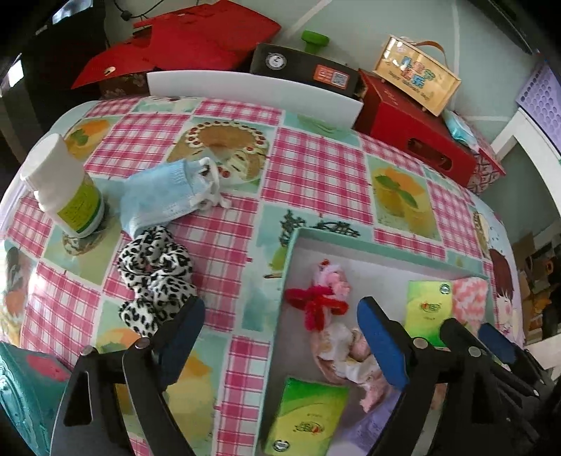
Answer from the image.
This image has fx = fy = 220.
(1) Pixel x=325, y=349 and pixel x=356, y=71: how much farther off is the second one, in metres? Just the number.
Solution: 0.129
(2) the camera and pixel x=240, y=148 more than 0.5 m apart? Write 1 for yes and 0 for no.
Solution: 0
(3) Is pixel x=227, y=382 out past 0.27 m from the camera? Write 1 for yes and 0 for no.
Solution: 0
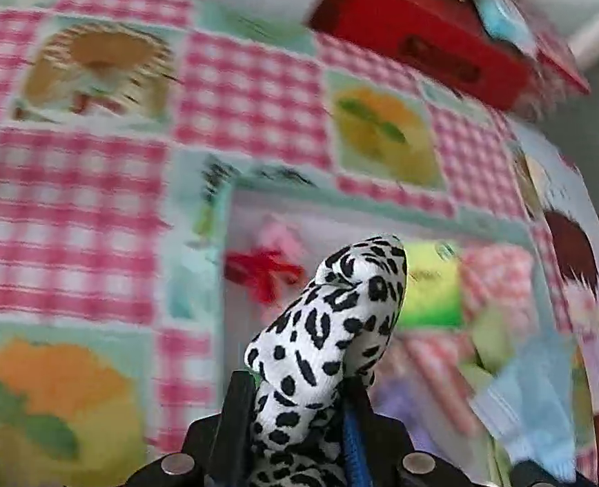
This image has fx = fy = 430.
(4) Pixel x=504, y=398 and pixel x=580, y=132: how much farther off is the second one, in metres? Just the number.
Solution: 0.867
(5) the camera and pixel x=232, y=122 more than 0.1 m apart? Write 1 for yes and 0 for no.
Solution: 1
(6) Is pixel x=257, y=303 out past 0.2 m from the camera? Write 1 for yes and 0 for no.
Solution: 1
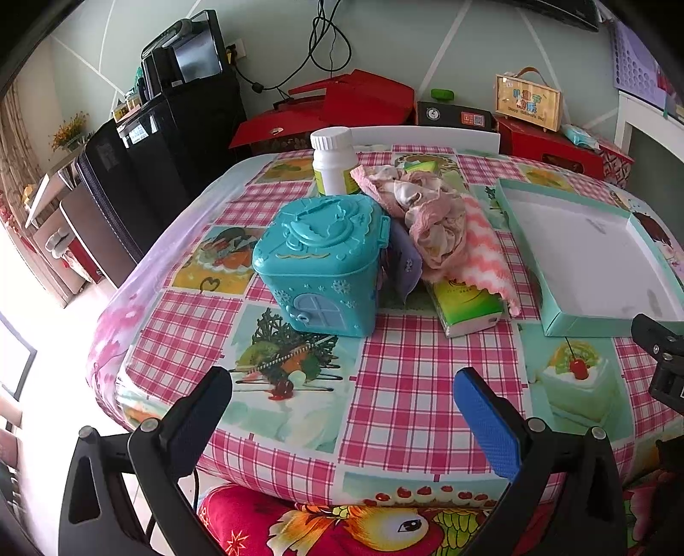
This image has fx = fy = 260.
(7) the camera and pixel x=363, y=257 more than 0.088 m apart? Write 1 for yes and 0 for no.
Solution: 1
(8) Is pixel x=464, y=425 out past 0.1 m from the camera? Write 1 for yes and 0 for no.
Solution: 1
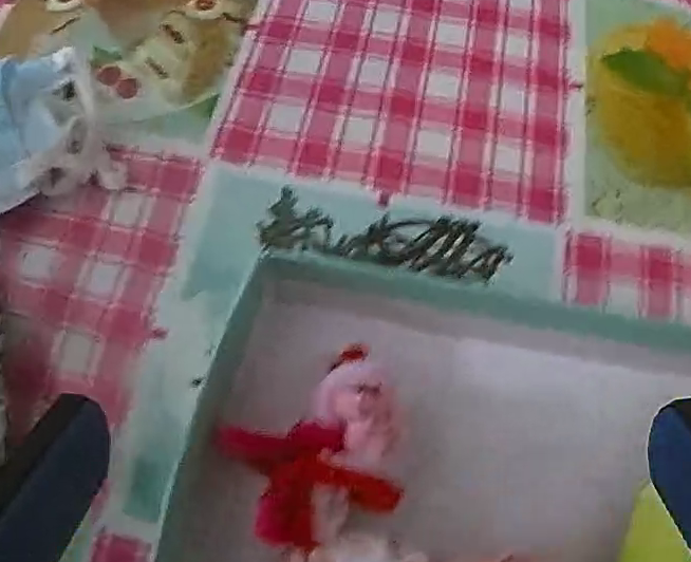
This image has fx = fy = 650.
(9) the camera and pixel x=484, y=347 more than 0.11 m apart? Write 1 for yes and 0 for no.
Solution: 1
(10) Is pixel x=685, y=501 out past 0.2 m from the camera? Write 1 for yes and 0 for no.
Solution: 0
